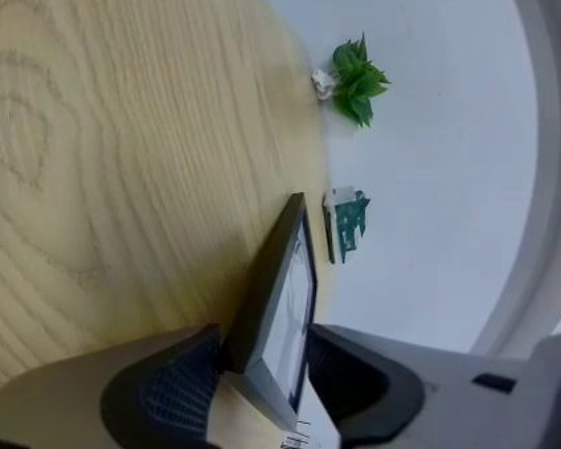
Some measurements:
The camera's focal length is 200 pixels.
In this picture, how far from the camera is the point at column 279, row 107? Give it in millimeters. No need to be exact. Say it as you would aloud. Two hundred twenty millimetres.
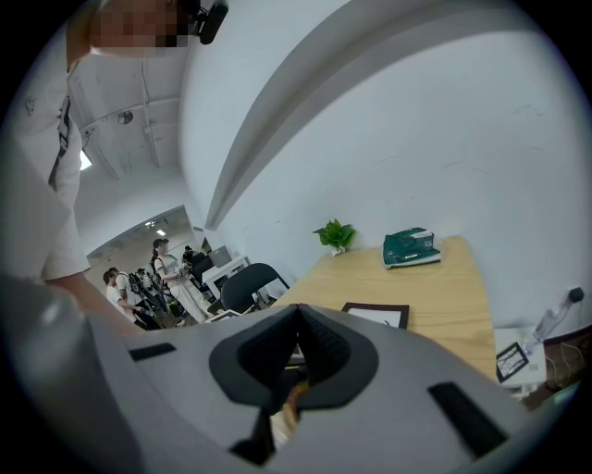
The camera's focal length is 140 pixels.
In this picture, how far from the camera is the point at column 413, row 171? Give it in millimeters. No need to be exact. Say it as you would aloud. Three hundred forty-four millimetres.
